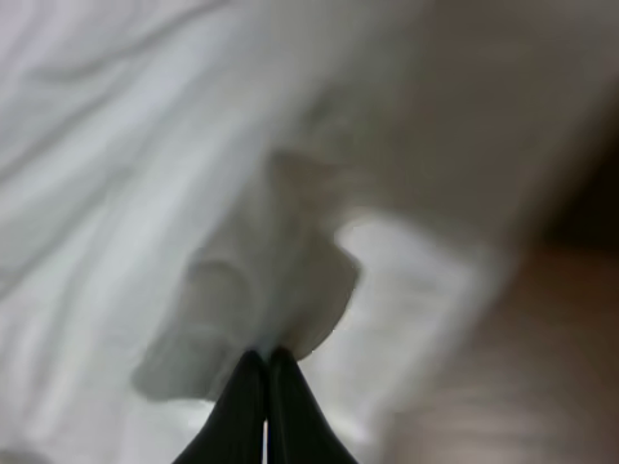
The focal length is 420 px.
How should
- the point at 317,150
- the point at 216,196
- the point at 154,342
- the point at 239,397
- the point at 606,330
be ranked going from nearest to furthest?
the point at 239,397 → the point at 606,330 → the point at 317,150 → the point at 216,196 → the point at 154,342

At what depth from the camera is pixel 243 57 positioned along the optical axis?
183mm

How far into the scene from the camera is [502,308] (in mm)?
152

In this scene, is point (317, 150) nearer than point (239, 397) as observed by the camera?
No

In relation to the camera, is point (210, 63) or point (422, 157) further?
point (210, 63)

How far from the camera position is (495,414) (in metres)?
0.155

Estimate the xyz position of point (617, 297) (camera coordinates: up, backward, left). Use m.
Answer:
(-0.020, -0.139, -0.095)

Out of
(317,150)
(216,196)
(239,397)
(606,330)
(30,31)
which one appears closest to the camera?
(239,397)

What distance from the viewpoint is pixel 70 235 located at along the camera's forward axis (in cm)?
23.5

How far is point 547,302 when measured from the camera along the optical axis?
0.146 meters

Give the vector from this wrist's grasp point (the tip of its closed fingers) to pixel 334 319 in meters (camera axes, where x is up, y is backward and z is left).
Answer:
(-0.002, -0.081, -0.020)

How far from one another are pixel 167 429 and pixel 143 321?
0.194 feet

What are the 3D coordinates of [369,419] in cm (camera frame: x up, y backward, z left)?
(-7.6, -17.3, -2.4)

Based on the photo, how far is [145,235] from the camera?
0.212m

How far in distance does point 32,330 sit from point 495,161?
28.1 cm

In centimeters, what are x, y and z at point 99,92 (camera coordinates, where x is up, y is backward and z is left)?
(7.7, -21.7, 11.5)

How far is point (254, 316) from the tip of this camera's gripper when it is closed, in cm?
9.7

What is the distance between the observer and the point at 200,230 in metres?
0.199

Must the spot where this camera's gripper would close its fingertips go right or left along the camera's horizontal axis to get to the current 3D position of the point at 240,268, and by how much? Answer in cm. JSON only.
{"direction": "left", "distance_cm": 2.2}

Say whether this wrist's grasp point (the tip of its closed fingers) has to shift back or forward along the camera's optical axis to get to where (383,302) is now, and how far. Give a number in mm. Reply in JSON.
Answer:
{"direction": "forward", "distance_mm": 73}

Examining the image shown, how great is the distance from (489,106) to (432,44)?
30mm

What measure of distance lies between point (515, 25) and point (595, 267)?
8.3 centimetres

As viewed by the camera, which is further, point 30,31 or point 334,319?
point 30,31

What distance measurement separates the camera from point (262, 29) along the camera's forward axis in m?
0.178

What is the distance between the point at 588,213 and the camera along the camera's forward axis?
14.0cm

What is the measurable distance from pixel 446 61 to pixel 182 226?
13.5cm
